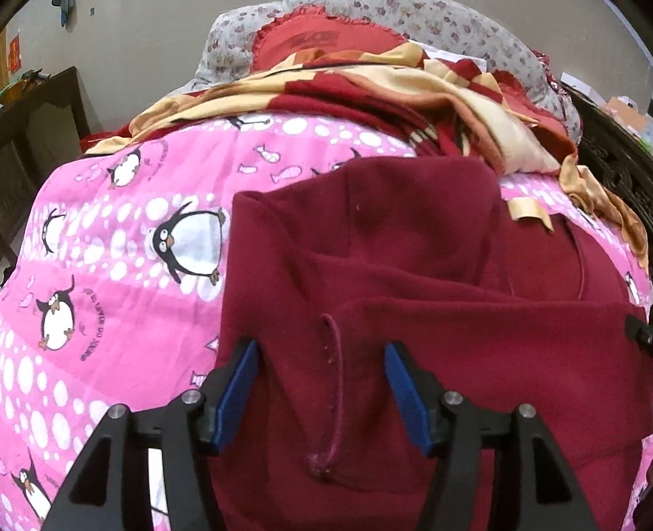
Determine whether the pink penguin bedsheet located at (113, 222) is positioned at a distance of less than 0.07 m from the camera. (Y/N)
N

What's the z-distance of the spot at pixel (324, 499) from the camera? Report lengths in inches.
3.1 in, roughly.

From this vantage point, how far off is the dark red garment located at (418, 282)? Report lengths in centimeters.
Roughly 11.6 cm.

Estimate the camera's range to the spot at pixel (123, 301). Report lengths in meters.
Its depth is about 0.126 m.

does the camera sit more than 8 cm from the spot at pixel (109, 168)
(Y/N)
Y

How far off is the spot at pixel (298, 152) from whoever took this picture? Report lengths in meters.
It's 0.174 m away.

